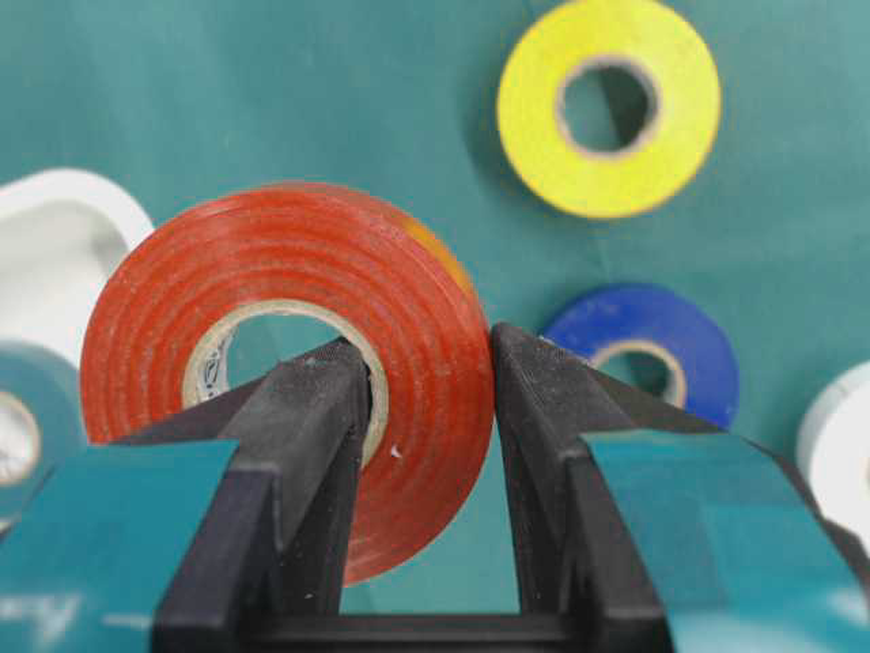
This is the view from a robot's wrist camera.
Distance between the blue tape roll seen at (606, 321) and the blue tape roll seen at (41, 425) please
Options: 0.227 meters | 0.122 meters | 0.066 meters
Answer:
0.227 meters
